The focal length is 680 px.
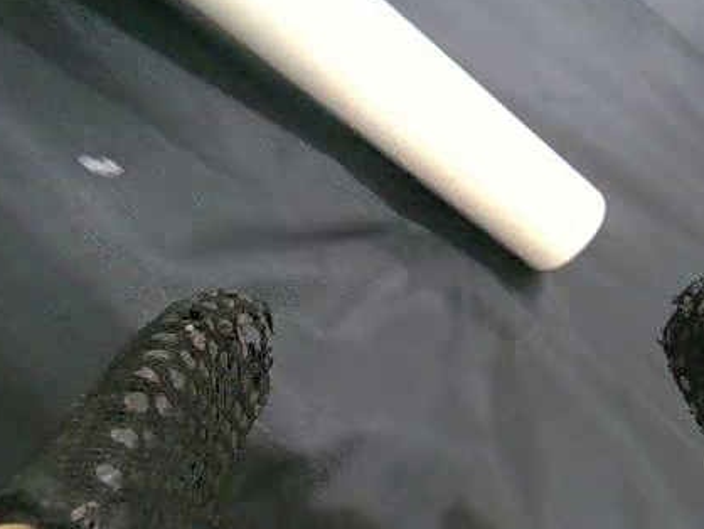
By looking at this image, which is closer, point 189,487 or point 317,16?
point 189,487

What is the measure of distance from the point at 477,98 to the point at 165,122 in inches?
3.15

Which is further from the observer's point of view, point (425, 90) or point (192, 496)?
point (425, 90)

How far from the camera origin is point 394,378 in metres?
0.178

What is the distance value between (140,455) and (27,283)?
0.089m

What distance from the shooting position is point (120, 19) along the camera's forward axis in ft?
0.569

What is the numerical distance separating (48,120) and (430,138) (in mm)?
90

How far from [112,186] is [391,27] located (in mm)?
77

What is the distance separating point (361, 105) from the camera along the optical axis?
6.90 inches

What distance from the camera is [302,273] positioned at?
179 millimetres

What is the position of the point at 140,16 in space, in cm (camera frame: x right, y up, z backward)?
(-5.2, 6.1, -17.6)

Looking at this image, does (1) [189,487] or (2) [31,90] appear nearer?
(1) [189,487]

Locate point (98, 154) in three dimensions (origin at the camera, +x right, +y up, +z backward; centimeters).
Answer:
(-5.8, 2.5, -16.2)

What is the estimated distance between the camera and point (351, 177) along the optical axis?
0.630ft

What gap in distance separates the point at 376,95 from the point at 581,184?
0.068 m

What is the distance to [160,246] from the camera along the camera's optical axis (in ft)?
0.523

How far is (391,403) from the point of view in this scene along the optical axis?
6.84 inches

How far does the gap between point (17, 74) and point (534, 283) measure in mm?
149

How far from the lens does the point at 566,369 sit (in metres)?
0.202

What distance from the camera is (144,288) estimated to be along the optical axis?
0.152 meters

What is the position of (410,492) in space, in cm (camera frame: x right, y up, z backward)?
(1.4, -5.6, -16.4)
